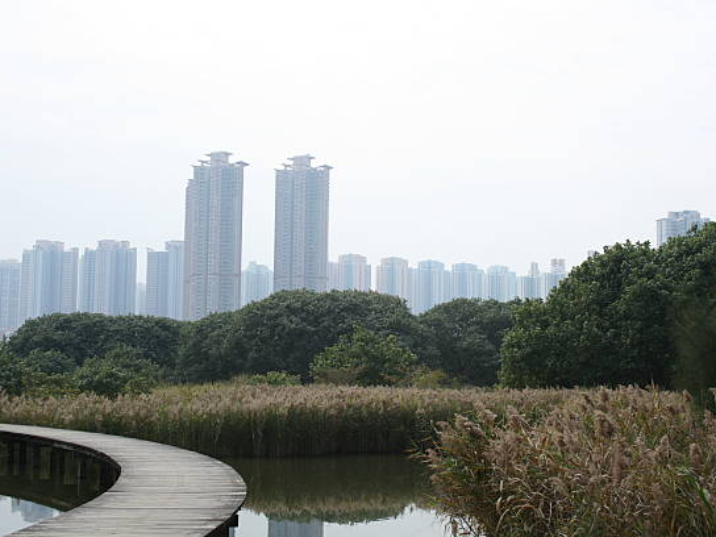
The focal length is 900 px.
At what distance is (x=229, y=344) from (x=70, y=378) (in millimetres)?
12236

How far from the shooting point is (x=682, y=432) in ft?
21.1

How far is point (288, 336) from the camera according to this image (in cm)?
3021

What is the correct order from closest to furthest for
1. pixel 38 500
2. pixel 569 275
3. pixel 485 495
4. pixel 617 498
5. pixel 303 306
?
pixel 617 498, pixel 485 495, pixel 38 500, pixel 569 275, pixel 303 306

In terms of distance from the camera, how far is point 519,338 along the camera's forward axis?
21.2 meters

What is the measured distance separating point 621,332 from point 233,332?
1489cm

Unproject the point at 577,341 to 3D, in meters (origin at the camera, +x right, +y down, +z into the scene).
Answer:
(4.92, 1.64, 20.17)

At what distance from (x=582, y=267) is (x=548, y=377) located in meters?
2.94

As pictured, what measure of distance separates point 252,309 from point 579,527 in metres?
26.6

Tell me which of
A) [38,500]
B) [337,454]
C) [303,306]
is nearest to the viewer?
[38,500]

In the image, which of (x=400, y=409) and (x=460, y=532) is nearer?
(x=460, y=532)

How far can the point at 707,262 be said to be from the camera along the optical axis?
19.1 m

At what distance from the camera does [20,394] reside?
16.9 meters

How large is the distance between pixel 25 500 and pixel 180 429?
2983 millimetres

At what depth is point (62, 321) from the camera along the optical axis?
32064mm

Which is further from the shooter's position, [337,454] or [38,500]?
[337,454]

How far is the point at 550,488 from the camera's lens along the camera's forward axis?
5.71 m

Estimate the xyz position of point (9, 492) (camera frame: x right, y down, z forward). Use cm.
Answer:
(-418, 269, 1072)

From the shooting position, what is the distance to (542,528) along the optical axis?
5686 mm

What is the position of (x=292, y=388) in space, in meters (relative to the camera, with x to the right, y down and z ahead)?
(-1.22, 2.26, 16.83)

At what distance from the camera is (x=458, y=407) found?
14.9m

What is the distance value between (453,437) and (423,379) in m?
15.5
